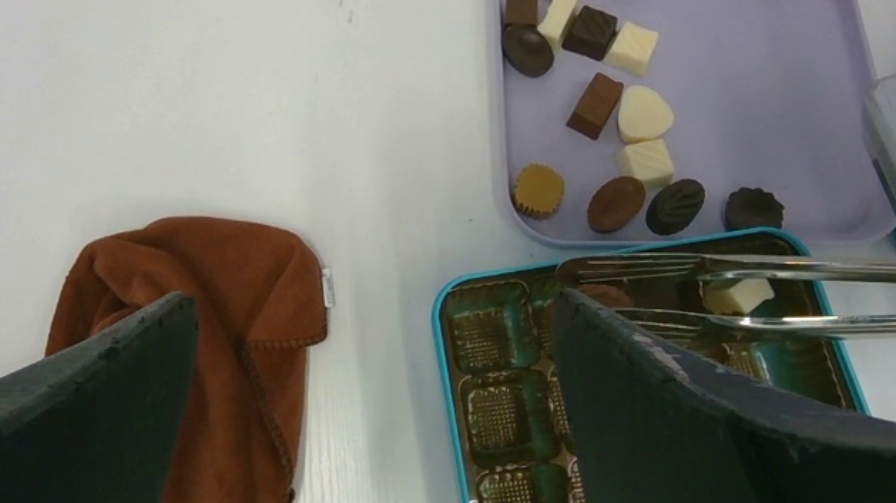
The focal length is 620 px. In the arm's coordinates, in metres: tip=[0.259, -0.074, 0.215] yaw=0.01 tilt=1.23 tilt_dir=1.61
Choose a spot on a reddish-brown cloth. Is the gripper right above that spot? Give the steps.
Reddish-brown cloth: pixel (242, 267)
Spot straight below the gripper: (406, 386)
Offset right in the picture: about -0.094 m
Offset up in the picture: about 0.068 m
Picture right, in the arm's axes = (cos(yaw), sin(yaw)) = (cos(0.01), sin(0.01)) = (1.000, 0.010)
Picture up, in the arm's axes = (-sin(yaw), cos(yaw)) = (-0.010, 1.000)
Move = offset right * picture right + offset up * picture up = -0.094 * (1.000, 0.010) + 0.068 * (-0.010, 1.000) = (-0.095, 0.067) m
New position = tip + move = (0.259, -0.074) + (-0.095, 0.067) = (0.164, -0.007) m
Length of the move = sqrt((-0.095)^2 + 0.067^2) = 0.116 m
Lined up (within 0.02 m)? 0.116 >= 0.02, so no
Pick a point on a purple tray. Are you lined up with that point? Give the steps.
Purple tray: pixel (758, 71)
Spot straight below the gripper: (406, 386)
Offset right in the picture: about 0.221 m
Offset up in the picture: about 0.184 m
Picture right, in the arm's axes = (cos(yaw), sin(yaw)) = (cos(0.01), sin(0.01)) = (1.000, 0.010)
Picture up, in the arm's axes = (-sin(yaw), cos(yaw)) = (-0.010, 1.000)
Move = offset right * picture right + offset up * picture up = 0.221 * (1.000, 0.010) + 0.184 * (-0.010, 1.000) = (0.219, 0.186) m
New position = tip + move = (0.259, -0.074) + (0.219, 0.186) = (0.478, 0.112) m
Length of the move = sqrt(0.219^2 + 0.186^2) = 0.287 m
Lined up (within 0.02 m)? 0.287 >= 0.02, so no
